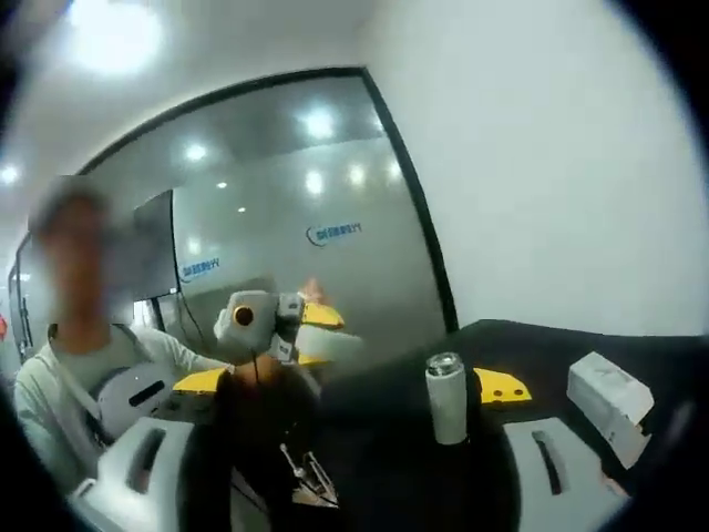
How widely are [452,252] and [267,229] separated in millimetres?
815

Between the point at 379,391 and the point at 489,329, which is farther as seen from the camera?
the point at 489,329

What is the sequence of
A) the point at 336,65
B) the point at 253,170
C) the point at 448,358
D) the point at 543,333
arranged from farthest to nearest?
1. the point at 336,65
2. the point at 253,170
3. the point at 543,333
4. the point at 448,358

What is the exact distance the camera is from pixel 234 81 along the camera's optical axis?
92.5 cm

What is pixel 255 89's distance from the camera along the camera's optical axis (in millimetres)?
997

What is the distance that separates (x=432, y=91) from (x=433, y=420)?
1.064 m

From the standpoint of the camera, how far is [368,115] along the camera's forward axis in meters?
1.086

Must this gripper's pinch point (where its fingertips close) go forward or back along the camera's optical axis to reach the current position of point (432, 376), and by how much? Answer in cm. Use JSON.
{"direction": "forward", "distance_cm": 17.3}

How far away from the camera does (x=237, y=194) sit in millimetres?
944

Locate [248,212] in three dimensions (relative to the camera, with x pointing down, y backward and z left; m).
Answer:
(-0.235, -0.948, 0.458)

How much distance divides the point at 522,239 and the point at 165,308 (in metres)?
1.460

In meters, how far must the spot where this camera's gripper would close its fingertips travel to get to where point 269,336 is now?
0.187

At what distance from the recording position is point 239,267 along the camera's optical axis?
0.926 m

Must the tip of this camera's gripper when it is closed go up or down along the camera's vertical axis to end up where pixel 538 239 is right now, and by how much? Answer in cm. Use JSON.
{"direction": "up", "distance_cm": 12.9}

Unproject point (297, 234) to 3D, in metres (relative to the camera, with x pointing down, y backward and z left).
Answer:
(-0.132, -0.979, 0.234)

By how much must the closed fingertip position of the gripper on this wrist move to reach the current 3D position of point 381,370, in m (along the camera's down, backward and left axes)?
(0.284, -0.566, -0.084)

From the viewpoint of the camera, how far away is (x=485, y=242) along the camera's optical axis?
74.8cm

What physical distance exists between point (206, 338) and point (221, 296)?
0.215 metres

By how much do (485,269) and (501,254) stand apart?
11.2 cm

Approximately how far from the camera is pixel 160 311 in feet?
2.410

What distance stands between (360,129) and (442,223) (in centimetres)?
63.9

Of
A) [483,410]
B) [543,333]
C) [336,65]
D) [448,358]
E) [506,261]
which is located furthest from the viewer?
[336,65]

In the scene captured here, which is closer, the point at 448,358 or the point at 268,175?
the point at 448,358

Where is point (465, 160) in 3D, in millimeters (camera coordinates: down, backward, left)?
(-382, -716, -413)

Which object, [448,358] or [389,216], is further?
[389,216]

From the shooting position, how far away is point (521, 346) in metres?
0.502

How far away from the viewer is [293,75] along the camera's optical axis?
1.042 m
